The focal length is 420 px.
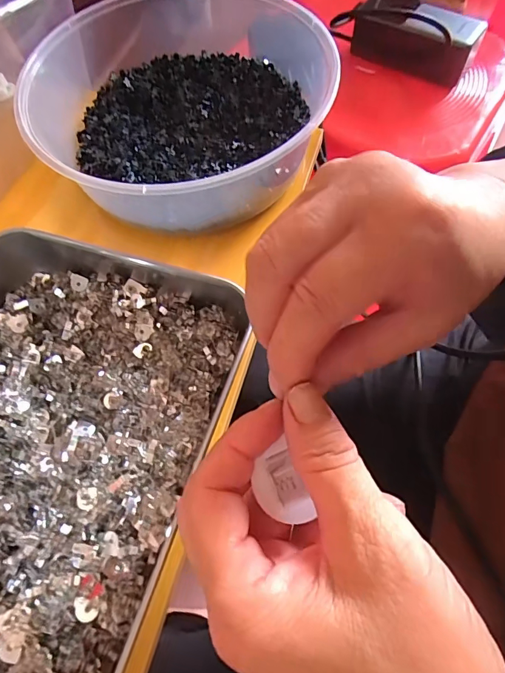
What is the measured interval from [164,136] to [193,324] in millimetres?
191

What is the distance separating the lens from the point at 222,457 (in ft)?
0.489

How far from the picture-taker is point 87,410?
0.271 m

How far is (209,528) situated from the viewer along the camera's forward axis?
0.450 feet

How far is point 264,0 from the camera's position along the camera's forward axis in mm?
347

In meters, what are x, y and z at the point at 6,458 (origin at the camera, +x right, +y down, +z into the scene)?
(-0.147, 0.072, 0.256)

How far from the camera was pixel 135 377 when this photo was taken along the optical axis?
0.918 feet

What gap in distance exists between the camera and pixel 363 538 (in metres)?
0.124

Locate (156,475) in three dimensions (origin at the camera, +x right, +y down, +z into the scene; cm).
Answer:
(-5.8, 8.2, 25.8)

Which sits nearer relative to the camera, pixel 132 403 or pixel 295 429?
pixel 295 429

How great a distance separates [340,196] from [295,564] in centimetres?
11.5

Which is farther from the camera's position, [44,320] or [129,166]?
[129,166]

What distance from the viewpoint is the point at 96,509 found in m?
0.245

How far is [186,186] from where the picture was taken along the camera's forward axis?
0.256m

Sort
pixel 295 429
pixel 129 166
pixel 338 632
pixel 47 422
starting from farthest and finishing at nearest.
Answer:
pixel 129 166 > pixel 47 422 > pixel 295 429 > pixel 338 632

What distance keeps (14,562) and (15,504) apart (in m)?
0.030

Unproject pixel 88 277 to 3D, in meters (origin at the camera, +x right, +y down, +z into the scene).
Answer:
(-0.122, -0.045, 0.309)

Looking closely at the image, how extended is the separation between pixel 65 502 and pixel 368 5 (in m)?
0.581

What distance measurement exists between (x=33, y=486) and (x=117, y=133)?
0.287 m

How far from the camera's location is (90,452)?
26.1 cm

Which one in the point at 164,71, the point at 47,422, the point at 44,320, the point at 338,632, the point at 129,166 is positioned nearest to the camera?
the point at 338,632

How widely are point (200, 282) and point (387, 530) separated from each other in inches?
7.45

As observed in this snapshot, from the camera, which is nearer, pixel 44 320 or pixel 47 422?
pixel 47 422
